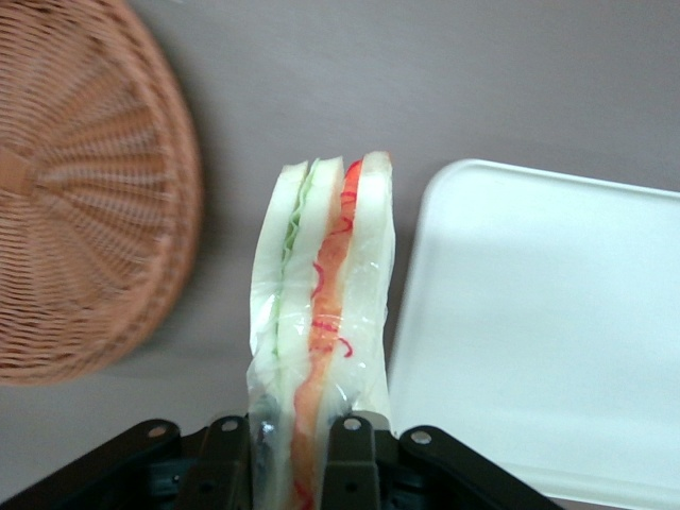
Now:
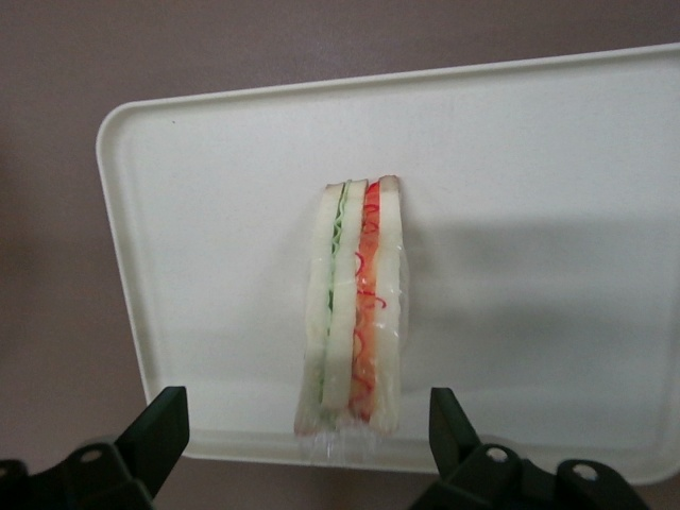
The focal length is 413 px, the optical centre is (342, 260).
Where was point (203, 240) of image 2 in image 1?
[490, 289]
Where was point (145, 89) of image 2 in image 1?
[488, 148]
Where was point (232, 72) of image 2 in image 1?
[574, 157]
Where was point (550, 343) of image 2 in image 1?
out of view
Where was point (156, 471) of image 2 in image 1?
on the gripper
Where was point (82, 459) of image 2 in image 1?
on the gripper
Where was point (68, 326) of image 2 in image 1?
hidden
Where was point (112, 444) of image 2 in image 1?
on the gripper
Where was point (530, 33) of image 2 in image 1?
out of view
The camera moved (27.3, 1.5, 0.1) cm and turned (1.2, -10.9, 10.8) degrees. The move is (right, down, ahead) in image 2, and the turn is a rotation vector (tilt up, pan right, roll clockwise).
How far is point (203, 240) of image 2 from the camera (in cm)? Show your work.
Match in image 1: (490, 289)
Lens distortion: small
Corrected for the turn = (490, 289) rotated by (-1.2, 10.9, -10.8) degrees = (590, 262)
Disparity in x = 590 − 203 = 387 px
Pixels from centre = 590 − 342 = 248 px
Depth = (focal length × move right − pixels from centre × move ahead) / disparity = (413 × 27.3 − 248 × 0.1) / 387 = (11274.9 − 24.8) / 387 = 11250.1 / 387 = 29.1 cm
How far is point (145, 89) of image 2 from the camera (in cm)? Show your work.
Match in image 1: (488, 148)
Lens distortion: small
Corrected for the turn = (488, 148) rotated by (-1.2, 10.9, -10.8) degrees = (556, 113)
Disparity in x = 556 − 145 = 411 px
Pixels from centre = 556 − 342 = 214 px
Depth = (focal length × move right − pixels from centre × move ahead) / disparity = (413 × 27.3 − 214 × 0.1) / 411 = (11274.9 − 21.4) / 411 = 11253.5 / 411 = 27.4 cm
